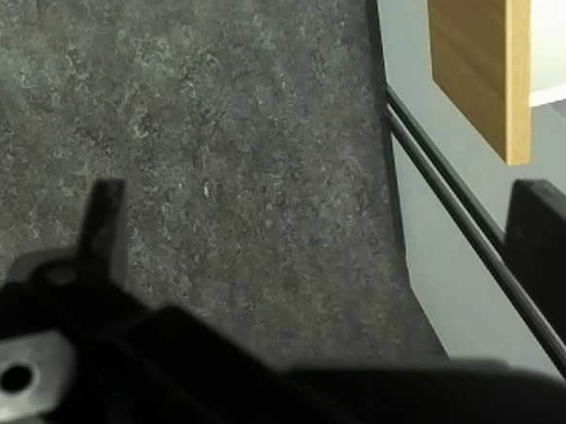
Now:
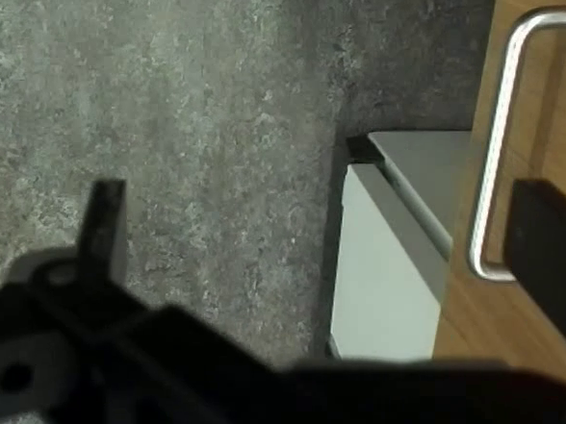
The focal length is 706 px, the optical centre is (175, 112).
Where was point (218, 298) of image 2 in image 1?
[295, 85]
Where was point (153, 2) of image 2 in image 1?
out of view
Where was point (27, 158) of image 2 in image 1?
[120, 13]
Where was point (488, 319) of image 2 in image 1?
out of view
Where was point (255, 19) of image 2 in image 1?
out of view
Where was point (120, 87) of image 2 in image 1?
out of view
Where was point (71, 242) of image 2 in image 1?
[170, 71]
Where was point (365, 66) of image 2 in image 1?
out of view
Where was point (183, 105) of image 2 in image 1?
out of view
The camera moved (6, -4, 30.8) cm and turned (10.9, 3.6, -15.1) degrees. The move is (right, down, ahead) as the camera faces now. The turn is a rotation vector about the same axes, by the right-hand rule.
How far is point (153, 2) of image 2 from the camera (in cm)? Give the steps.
In image 1: out of view, so can't triangulate
Estimated depth: about 106.5 cm
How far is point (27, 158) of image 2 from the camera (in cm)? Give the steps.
In image 1: (120, 13)
Lens distortion: small
Without the rotation = (120, 13) rotated by (-10.9, -3.6, 15.1) degrees = (86, 130)
Disparity in x = 86 - 27 = 59 px
Pixels from centre = 86 - 175 = -89 px
Depth = (focal length * move right - pixels from centre * move ahead) / disparity = (706 * 6 - (-89) * 30.8) / 59 = (4236 - (-2741.2)) / 59 = 6977.2 / 59 = 118.3 cm
